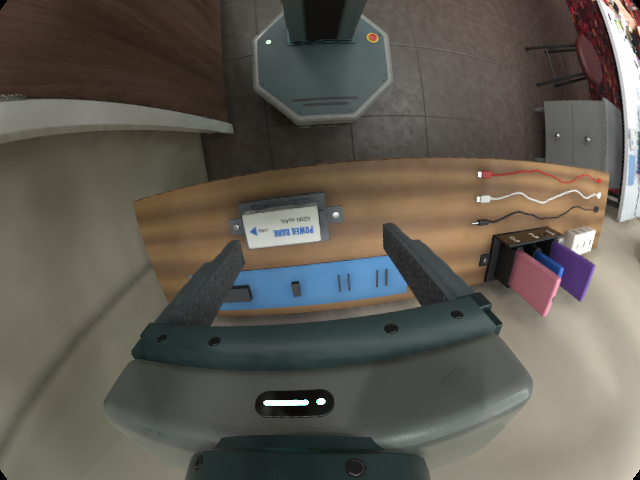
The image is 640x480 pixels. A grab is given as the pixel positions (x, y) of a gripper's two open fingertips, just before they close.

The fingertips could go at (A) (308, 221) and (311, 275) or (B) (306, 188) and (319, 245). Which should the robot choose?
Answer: B

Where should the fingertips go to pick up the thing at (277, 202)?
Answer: [[292, 185], [293, 245]]

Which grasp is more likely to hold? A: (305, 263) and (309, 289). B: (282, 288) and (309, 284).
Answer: B

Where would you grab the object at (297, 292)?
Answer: [[284, 290], [307, 285]]

